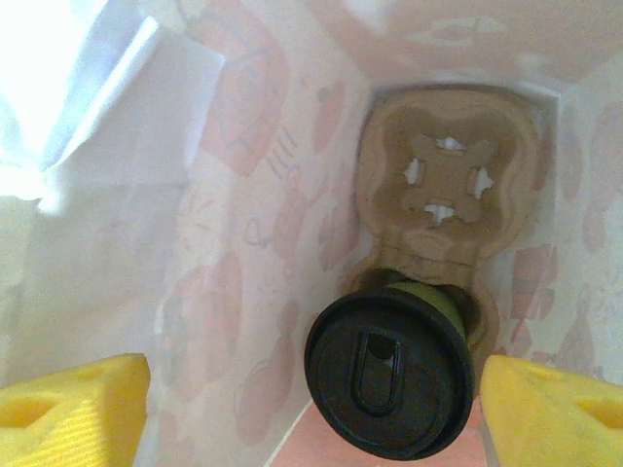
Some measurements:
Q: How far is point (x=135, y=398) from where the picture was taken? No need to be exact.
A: 9 cm
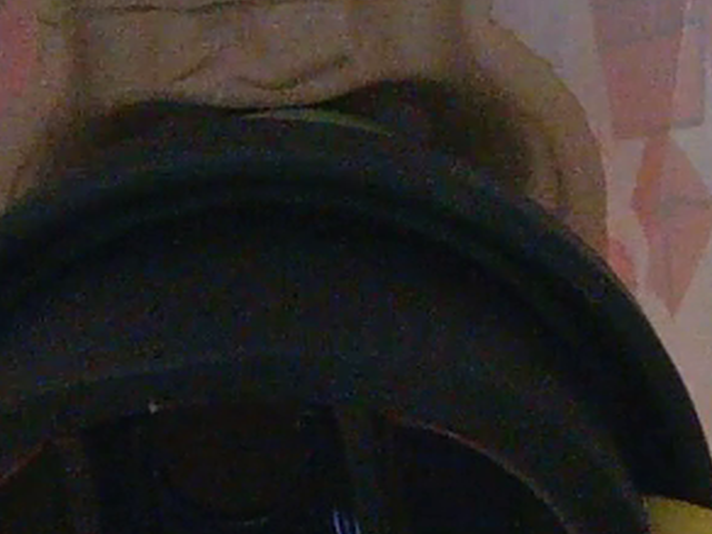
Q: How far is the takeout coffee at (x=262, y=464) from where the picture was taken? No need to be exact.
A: 9 cm
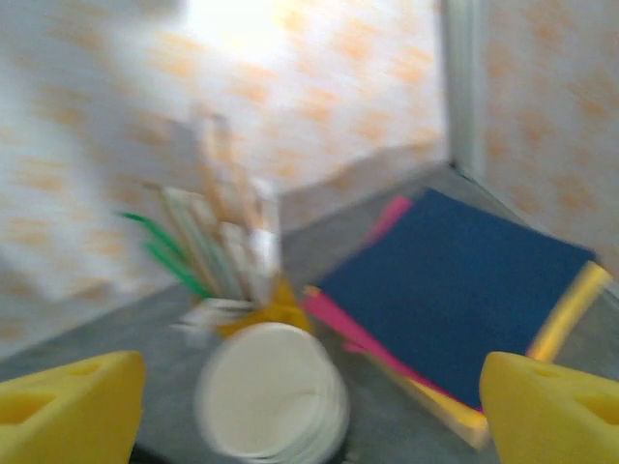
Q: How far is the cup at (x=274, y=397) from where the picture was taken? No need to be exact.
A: 24 cm
